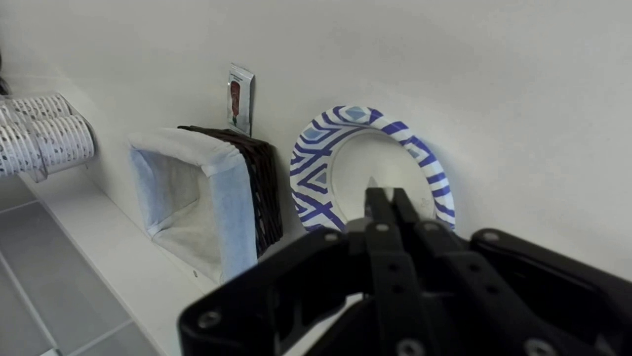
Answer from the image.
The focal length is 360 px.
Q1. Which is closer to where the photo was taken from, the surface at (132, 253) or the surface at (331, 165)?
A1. the surface at (331, 165)

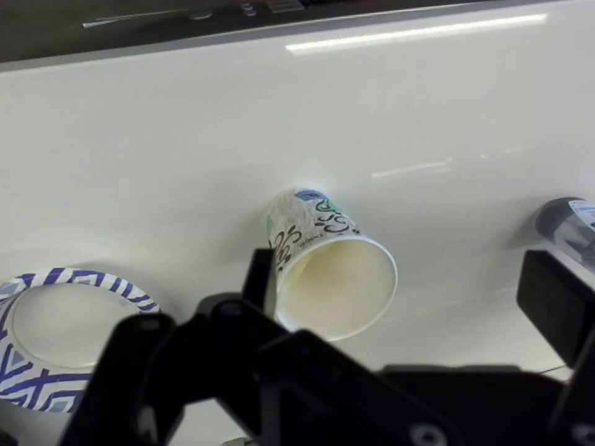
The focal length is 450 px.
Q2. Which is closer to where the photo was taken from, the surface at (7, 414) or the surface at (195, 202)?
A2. the surface at (195, 202)

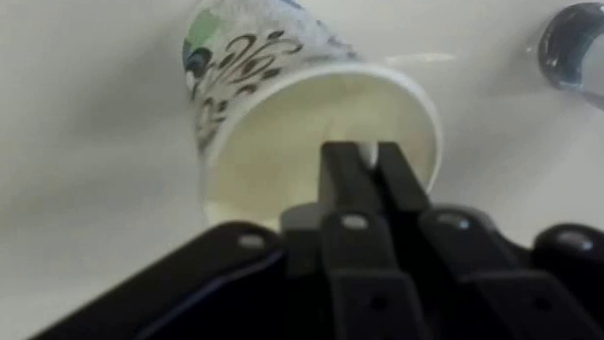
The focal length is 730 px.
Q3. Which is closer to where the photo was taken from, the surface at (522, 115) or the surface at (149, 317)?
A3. the surface at (149, 317)

